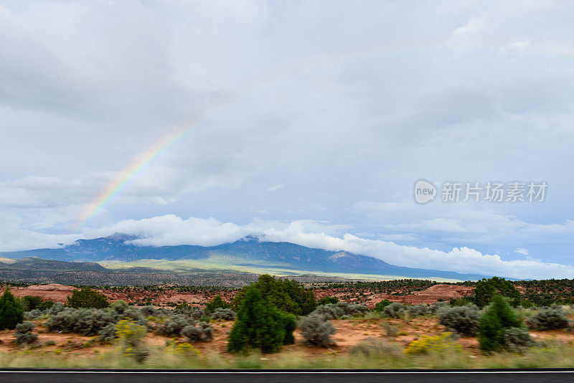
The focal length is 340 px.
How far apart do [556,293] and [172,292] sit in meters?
68.6

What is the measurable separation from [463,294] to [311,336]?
49697 millimetres

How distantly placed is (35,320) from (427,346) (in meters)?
24.6

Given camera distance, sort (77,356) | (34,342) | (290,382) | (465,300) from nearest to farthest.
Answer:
1. (290,382)
2. (77,356)
3. (34,342)
4. (465,300)

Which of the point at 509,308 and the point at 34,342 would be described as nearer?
the point at 509,308

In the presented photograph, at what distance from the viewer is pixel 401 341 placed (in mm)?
15438

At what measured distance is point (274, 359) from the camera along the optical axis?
10805 mm

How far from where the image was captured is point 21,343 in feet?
51.1

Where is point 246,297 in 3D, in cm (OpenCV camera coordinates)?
(-169, 441, 1405)

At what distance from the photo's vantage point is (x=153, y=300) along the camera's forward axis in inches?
2343

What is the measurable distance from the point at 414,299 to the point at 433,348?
43.0 meters

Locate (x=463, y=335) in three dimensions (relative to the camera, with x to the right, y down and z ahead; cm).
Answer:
(879, 715, 1673)

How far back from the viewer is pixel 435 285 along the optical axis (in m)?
65.5

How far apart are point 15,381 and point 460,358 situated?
38.1 ft

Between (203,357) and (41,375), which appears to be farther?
(203,357)

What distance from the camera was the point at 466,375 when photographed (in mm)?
8188

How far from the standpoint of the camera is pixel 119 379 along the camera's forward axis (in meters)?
8.12

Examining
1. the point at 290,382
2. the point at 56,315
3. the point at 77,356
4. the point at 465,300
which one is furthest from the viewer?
the point at 465,300

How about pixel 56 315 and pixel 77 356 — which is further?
pixel 56 315

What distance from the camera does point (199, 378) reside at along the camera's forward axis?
8.10 metres

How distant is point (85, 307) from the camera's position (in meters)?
31.7

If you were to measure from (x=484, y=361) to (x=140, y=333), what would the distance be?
1133 centimetres

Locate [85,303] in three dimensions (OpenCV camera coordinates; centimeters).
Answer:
(-1937, 1077, 3231)
